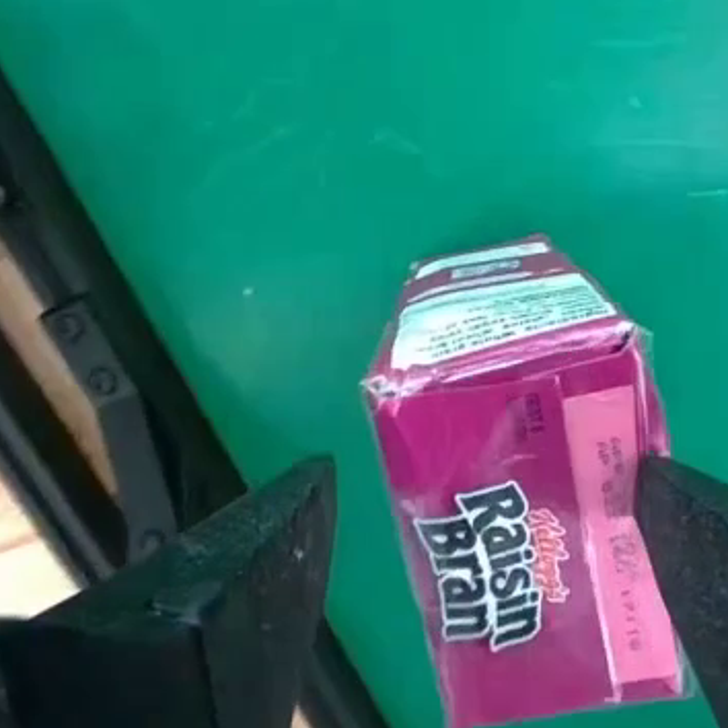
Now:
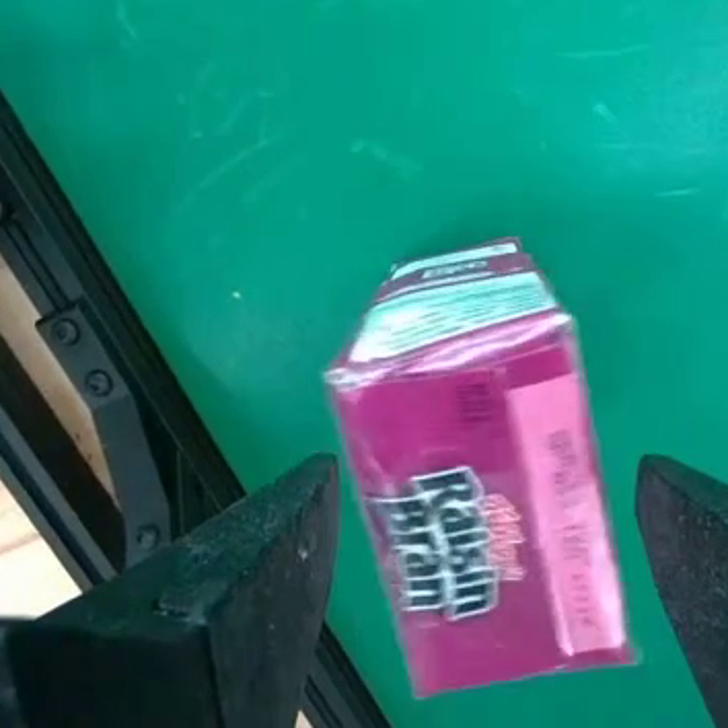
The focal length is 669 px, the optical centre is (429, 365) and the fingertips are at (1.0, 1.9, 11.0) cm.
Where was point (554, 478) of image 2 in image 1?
[602, 487]
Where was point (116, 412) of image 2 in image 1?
[120, 411]
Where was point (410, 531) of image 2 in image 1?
[453, 554]
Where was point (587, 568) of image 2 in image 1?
[634, 584]
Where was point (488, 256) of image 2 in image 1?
[519, 255]
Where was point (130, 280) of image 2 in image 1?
[137, 274]
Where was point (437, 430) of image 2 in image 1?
[483, 444]
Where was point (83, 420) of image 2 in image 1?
[85, 418]
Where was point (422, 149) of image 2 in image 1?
[444, 142]
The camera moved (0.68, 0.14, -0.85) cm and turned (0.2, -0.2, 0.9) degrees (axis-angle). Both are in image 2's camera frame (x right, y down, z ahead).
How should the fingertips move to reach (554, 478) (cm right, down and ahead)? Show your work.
Match in image 1: (602, 487)
Lens distortion: small
Corrected for the turn = (602, 487) rotated by (-0.2, 0.2, -0.9) degrees = (607, 487)
Shift in x = 607 − 554 = 53 px
Pixels from centre = 607 − 429 = 178 px
Depth = (focal length × move right − pixels from centre × move ahead) ÷ shift = (669 × 0.68 − 178 × (-0.85)) ÷ 53 = (454.92 − (-151.3)) ÷ 53 = 606.22 ÷ 53 = 11.4 cm
Right of the camera = (x − centre x) × depth ÷ focal length = (554 − 429) × 11.4 ÷ 669 = 2.1 cm
Down from the camera = (y − centre y) × depth ÷ focal length = (478 − 365) × 11.4 ÷ 669 = 1.9 cm
From the fingertips = (right, down, depth) − fingertips = (2.1, 1.9, 11.4) − (1.0, 1.9, 11.0) = (1.1, 0.0, 0.4) cm
Is that point where the fingertips would close? yes
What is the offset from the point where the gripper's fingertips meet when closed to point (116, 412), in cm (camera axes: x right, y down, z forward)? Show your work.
Match in image 1: (120, 411)
Lens distortion: small
Corrected for the turn = (120, 411) rotated by (-0.2, 0.2, -0.9) degrees = (124, 418)
Shift in x = 124 − 116 = 8 px, too small to triangulate
Depth by eye ≈ 23.4 cm
Right of the camera = (x − centre x) × depth ÷ focal length = (116 − 429) × 23.4 ÷ 669 = -10.9 cm
Down from the camera = (y − centre y) × depth ÷ focal length = (412 − 365) × 23.4 ÷ 669 = 1.6 cm
From the fingertips = (right, down, depth) − fingertips = (-10.9, 1.6, 23.4) − (1.0, 1.9, 11.0) = (-11.9, -0.3, 12.4) cm
Is that point where the fingertips would close? no
